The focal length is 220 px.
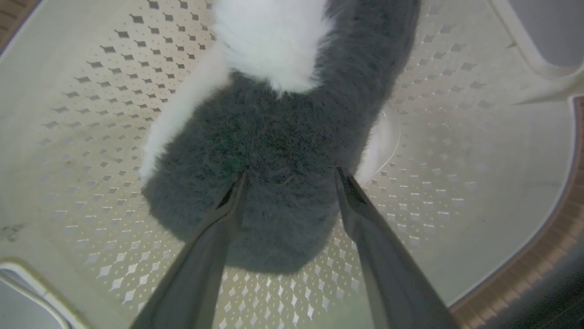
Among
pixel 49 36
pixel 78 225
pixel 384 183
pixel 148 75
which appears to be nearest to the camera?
pixel 49 36

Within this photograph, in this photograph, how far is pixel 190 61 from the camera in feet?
0.66

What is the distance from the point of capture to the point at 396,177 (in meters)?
0.21

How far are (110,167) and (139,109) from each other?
58mm

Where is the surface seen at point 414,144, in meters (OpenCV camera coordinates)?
(0.116, -0.013, 0.203)

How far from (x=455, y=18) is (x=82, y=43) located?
22.2 centimetres

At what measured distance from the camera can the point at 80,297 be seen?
0.13 metres

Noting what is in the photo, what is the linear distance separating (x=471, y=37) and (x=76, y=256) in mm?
285

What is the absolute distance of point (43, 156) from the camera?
14.1 centimetres

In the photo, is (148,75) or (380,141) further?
(380,141)

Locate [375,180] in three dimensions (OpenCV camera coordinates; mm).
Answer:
(89, 23, 226)

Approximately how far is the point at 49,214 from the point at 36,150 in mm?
42

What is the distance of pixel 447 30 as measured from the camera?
13.8 centimetres

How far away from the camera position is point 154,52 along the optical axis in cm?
16.7

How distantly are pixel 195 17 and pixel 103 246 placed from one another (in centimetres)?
18.0

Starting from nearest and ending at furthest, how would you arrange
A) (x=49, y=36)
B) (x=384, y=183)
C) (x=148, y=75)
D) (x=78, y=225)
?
(x=49, y=36)
(x=78, y=225)
(x=148, y=75)
(x=384, y=183)

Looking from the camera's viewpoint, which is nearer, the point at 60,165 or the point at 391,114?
the point at 60,165

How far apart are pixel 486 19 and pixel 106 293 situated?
28.7cm

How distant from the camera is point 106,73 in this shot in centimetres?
15.3

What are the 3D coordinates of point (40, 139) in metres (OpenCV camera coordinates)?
(-0.161, -0.012, 0.138)

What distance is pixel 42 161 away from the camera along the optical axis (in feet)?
0.46

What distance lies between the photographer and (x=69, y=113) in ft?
0.49

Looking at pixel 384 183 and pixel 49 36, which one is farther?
pixel 384 183
